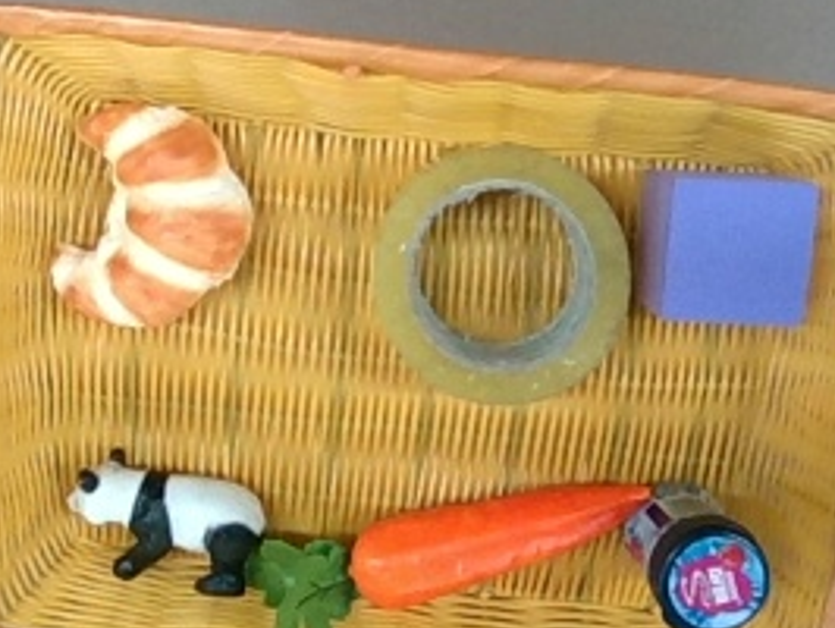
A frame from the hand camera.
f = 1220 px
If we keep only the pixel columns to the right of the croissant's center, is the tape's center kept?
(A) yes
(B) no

(A)

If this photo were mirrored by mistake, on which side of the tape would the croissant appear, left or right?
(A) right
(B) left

(A)

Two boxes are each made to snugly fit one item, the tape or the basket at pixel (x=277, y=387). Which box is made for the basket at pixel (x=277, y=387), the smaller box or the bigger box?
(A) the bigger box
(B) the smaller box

(A)

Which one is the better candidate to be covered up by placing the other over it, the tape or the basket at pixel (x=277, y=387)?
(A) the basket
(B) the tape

(B)

